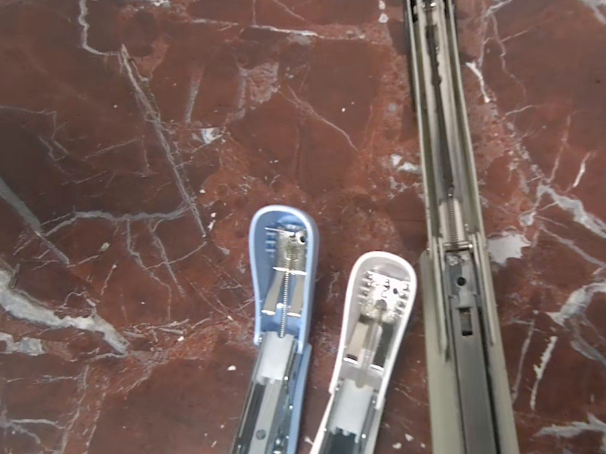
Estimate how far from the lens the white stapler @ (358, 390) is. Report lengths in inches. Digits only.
6.4
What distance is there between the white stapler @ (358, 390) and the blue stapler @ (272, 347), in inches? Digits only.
1.7
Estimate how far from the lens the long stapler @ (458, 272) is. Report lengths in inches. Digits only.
6.2
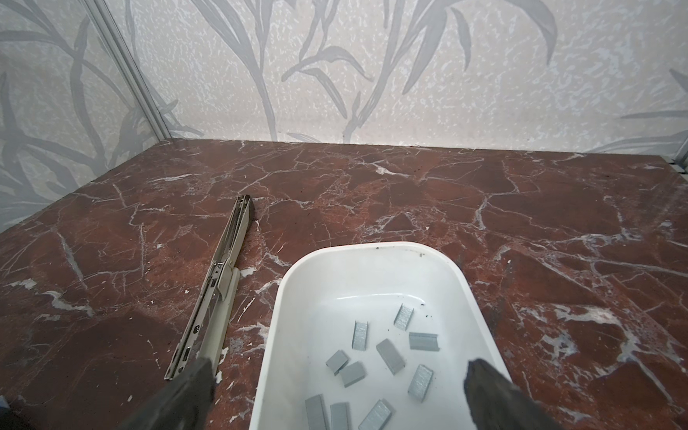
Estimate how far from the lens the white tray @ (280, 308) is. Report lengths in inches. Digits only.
8.7
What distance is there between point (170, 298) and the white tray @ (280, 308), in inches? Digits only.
7.8
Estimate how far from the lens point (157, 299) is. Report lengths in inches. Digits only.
12.8
